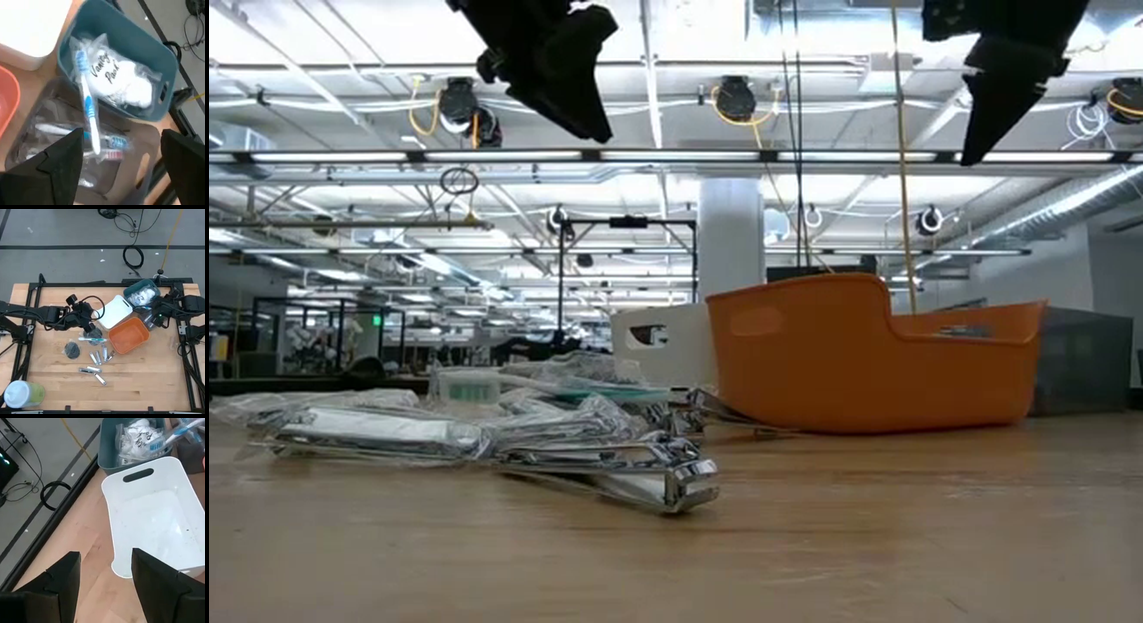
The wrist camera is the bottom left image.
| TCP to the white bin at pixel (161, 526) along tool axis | 22 centimeters |
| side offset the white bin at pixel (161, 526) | 12 centimeters to the right |
